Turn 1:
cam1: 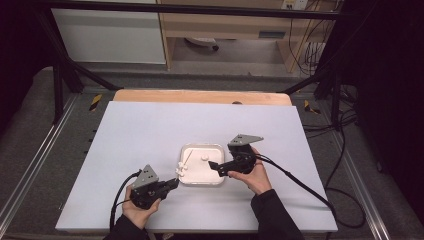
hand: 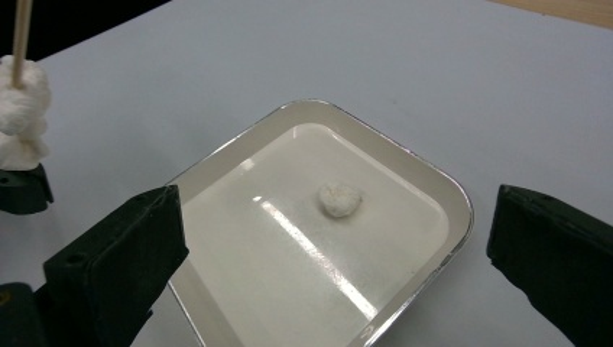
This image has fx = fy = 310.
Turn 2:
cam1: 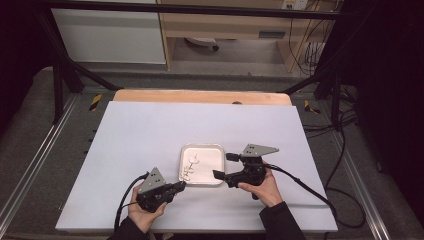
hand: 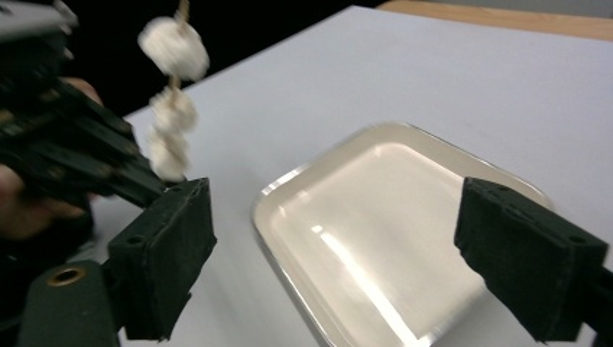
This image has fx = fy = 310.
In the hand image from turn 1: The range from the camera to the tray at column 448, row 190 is 171mm.
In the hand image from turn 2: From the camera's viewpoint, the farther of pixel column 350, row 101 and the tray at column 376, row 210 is pixel column 350, row 101.
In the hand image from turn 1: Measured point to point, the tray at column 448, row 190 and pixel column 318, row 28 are 235mm apart.
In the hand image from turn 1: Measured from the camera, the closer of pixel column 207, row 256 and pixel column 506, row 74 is pixel column 207, row 256.
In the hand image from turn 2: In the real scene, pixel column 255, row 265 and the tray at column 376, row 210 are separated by 94mm, point to point.
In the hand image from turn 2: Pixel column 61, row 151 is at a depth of 179mm.
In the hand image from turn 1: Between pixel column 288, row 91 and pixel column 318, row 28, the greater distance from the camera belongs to pixel column 318, row 28.
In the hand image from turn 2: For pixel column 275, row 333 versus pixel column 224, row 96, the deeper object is pixel column 224, row 96.
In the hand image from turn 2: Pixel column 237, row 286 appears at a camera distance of 211mm.
